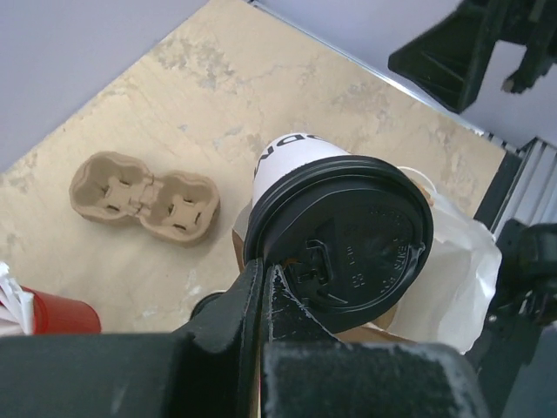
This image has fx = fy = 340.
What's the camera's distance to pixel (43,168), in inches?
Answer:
About 23 inches
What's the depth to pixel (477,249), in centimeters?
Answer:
About 32 centimeters
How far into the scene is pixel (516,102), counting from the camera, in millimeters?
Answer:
About 628 millimeters
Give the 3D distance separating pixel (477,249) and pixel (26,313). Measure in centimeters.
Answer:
About 45 centimeters
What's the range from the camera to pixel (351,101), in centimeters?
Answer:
About 67 centimeters
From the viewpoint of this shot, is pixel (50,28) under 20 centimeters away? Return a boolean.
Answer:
False
